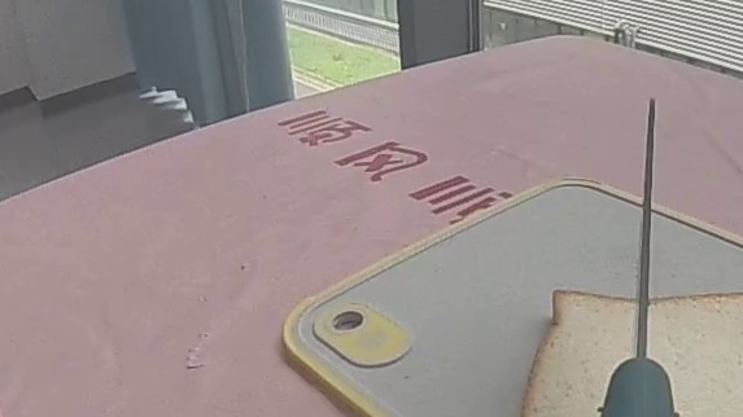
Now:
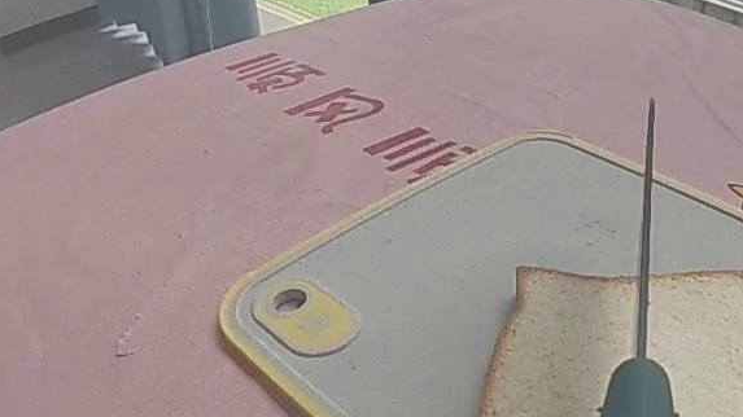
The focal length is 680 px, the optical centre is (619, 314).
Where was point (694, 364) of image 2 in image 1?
[714, 370]
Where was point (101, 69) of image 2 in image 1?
[142, 131]
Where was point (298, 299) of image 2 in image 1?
[355, 320]
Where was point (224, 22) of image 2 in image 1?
[261, 89]
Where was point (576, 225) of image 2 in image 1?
[606, 257]
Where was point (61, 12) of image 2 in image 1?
[101, 77]
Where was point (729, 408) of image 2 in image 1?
out of view
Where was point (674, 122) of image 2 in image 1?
[694, 169]
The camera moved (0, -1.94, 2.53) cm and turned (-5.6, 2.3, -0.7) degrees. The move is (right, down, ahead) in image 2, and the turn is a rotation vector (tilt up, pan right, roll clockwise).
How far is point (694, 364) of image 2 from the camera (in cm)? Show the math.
In image 1: (714, 370)
Lens distortion: small
Without the rotation = (714, 370) rotated by (5.6, -2.3, 0.7) degrees = (686, 304)
Parallax in y = 304 - 364 = -60 px
Pixels from centre = 304 - 314 = -10 px
Depth = (focal length * move down - pixels from centre * move ahead) / parallax = (680 * (-1.94) - (-10) * 2.53) / (-60) = (-1319.2 - (-25.3)) / (-60) = -1293.9 / (-60) = 21.6 cm
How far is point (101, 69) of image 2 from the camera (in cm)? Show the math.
In image 1: (142, 131)
Lens distortion: too large to triangulate
Depth: about 187.1 cm
